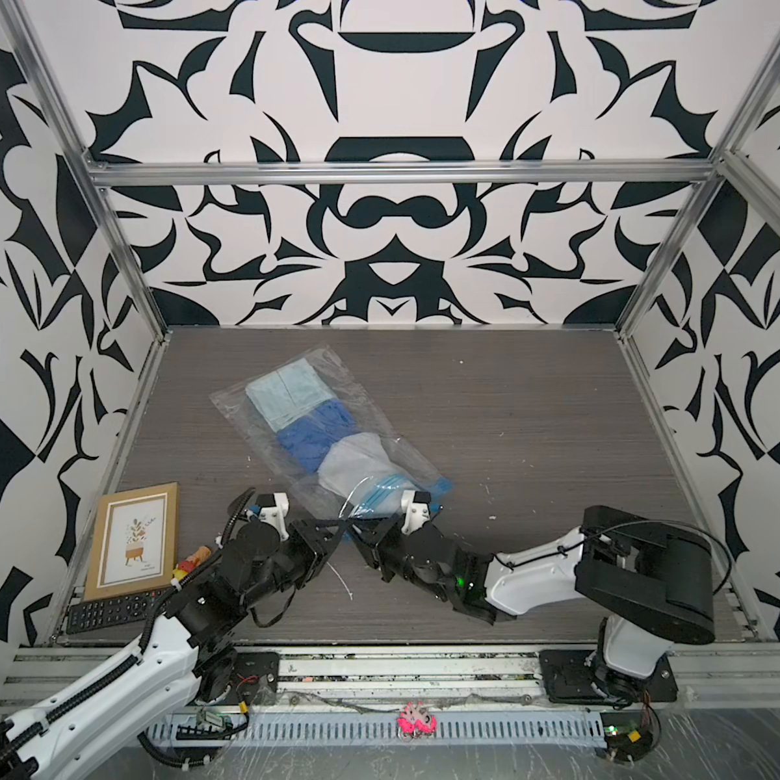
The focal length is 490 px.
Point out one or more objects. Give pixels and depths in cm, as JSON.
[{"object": "green circuit board", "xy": [628, 737], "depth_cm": 71.3}, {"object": "pink toy on rail", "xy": [412, 719], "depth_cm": 71.2}]
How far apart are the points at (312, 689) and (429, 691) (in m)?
0.179
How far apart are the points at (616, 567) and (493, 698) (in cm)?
37.2
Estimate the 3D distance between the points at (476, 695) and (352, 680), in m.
0.190
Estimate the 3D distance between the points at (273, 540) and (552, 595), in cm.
34.0
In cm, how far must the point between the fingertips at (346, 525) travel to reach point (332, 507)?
3.8
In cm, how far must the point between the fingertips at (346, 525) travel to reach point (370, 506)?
5.1
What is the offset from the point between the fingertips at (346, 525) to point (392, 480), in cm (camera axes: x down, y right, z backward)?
-7.5, 7.7, 0.1
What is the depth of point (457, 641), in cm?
79.4
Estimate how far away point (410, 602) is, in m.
0.829
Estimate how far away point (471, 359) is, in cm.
118.8
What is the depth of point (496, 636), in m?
0.797
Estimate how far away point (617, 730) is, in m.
0.729
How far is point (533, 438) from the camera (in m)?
1.034
